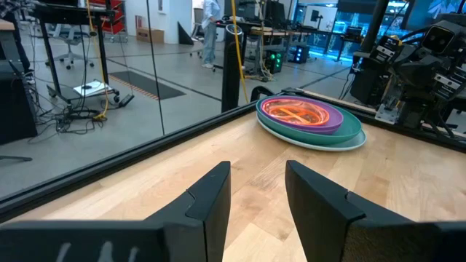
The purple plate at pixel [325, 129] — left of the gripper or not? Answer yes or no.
no
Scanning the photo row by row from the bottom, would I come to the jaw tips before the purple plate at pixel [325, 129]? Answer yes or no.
yes
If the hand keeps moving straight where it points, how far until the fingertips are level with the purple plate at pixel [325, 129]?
0.37 m
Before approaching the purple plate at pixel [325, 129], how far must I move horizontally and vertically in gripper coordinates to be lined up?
right: 0.18 m, then down: 0.11 m
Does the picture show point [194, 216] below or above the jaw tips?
below
